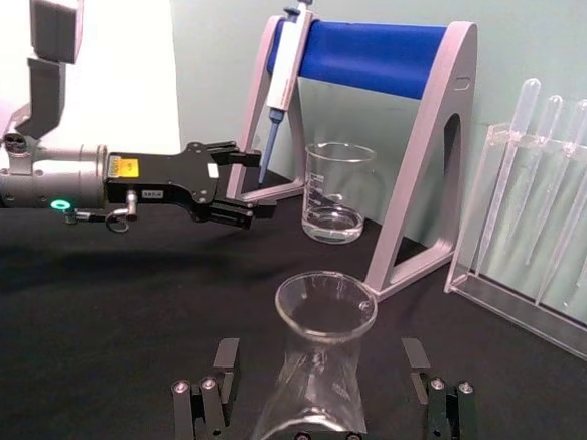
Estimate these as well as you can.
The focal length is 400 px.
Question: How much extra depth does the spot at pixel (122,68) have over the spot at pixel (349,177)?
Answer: Looks like 44.9 centimetres.

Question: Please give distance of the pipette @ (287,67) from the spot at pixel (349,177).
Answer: Somewhere around 15.6 centimetres.

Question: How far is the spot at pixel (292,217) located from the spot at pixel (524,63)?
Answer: 34.3 centimetres or so.

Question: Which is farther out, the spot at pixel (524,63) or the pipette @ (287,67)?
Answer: The pipette @ (287,67) is further away.

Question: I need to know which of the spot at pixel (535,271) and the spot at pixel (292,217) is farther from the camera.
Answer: That would be the spot at pixel (292,217).

